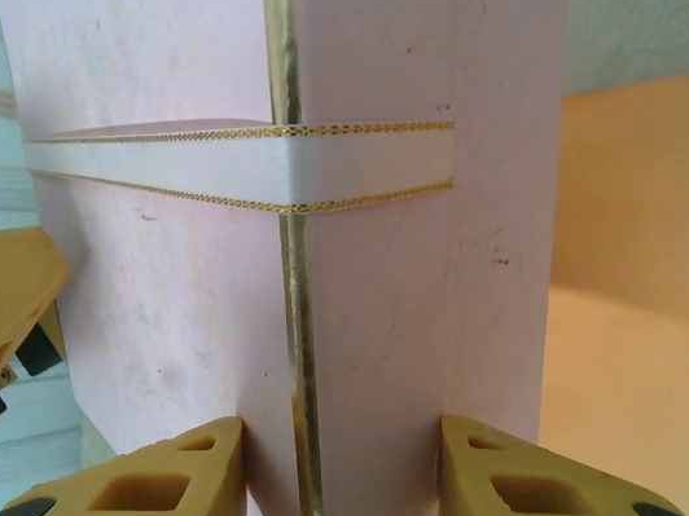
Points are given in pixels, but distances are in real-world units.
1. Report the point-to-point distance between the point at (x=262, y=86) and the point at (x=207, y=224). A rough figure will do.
It's about 1 in.
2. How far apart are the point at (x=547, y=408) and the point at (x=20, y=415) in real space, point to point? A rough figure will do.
The distance is about 26 in.
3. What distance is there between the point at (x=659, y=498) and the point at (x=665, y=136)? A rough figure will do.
Close to 5 in.
